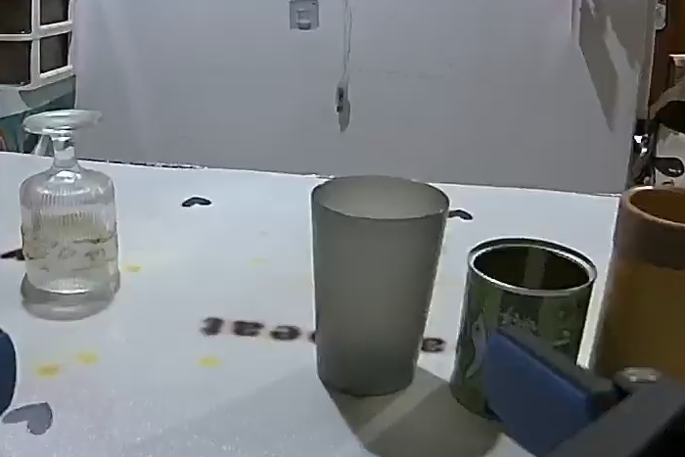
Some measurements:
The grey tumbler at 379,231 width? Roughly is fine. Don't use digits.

six centimetres

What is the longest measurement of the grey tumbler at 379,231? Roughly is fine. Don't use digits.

thirteen centimetres

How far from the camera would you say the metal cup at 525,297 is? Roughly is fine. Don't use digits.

thirty-four centimetres

